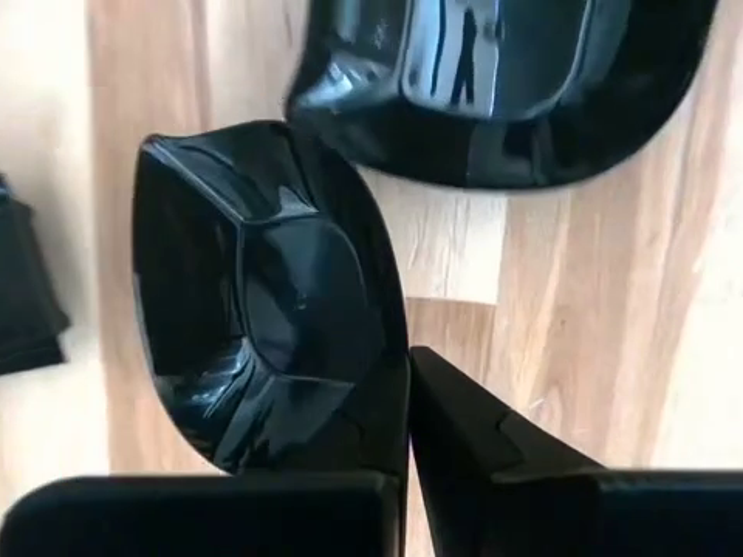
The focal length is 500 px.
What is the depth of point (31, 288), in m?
0.16
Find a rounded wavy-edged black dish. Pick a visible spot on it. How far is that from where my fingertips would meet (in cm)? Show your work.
Where the fingertips would meet: at (413, 364), depth ≈ 10.9 cm
Rounded wavy-edged black dish: at (519, 113), depth ≈ 13.3 cm
Forward = object depth - fingertip depth = 13.3 - 10.9 = 2.4 cm
Right of the fingertips ≈ 3.0 cm
Down from the fingertips ≈ -6.2 cm
Distance = √(forward² + right² + down²) = √(2.4² + 3.0² + (-6.2)²) = 7.3 cm
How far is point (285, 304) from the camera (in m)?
0.14
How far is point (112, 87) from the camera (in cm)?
15.9
